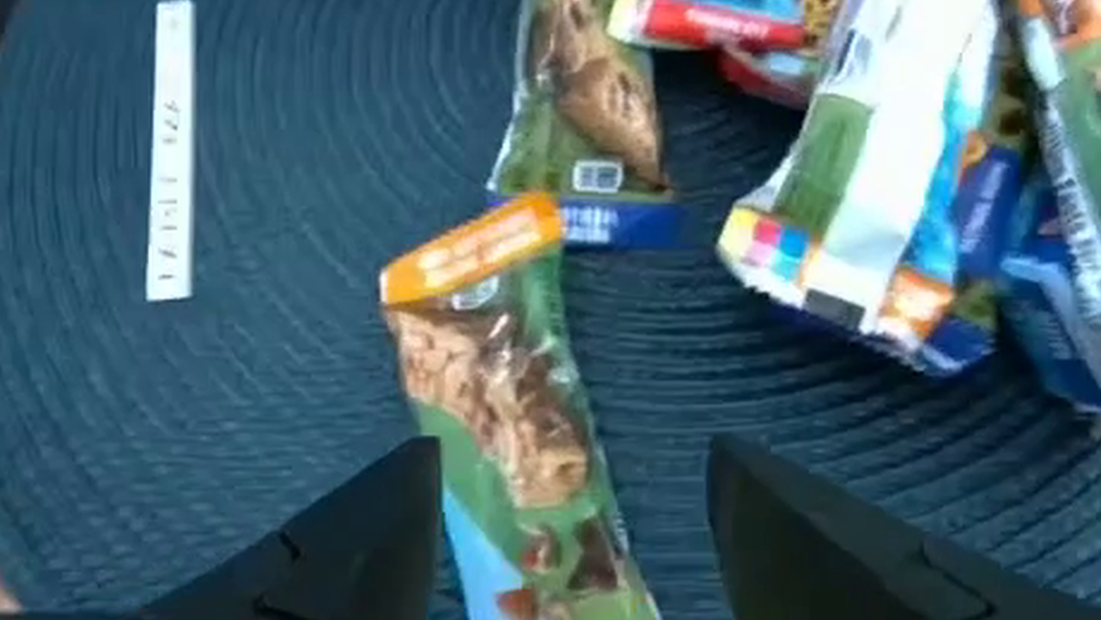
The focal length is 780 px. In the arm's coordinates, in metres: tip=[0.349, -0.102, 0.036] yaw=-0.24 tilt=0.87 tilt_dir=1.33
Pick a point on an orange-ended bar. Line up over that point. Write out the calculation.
Orange-ended bar: at (527, 501)
Spot straight below the gripper: (569, 517)
Error right in the image ≈ -0.007 m
Error up in the image ≈ 0.003 m
Image right, in the arm's axes = (cos(yaw), sin(yaw)) = (cos(-0.24), sin(-0.24)) = (0.971, -0.238)
Image up, in the arm's axes = (-sin(yaw), cos(yaw)) = (0.238, 0.971)
Move = error right · image right + error up · image up = -0.007 · (0.971, -0.238) + 0.003 · (0.238, 0.971) = (-0.006, 0.005) m
Goal = tip + move = (0.349, -0.102) + (-0.006, 0.005) = (0.343, -0.097) m
Distance to move = √((-0.006)² + 0.005²) = 0.008 m
Already lined up (within 0.02 m)? 0.008 < 0.02, so yes
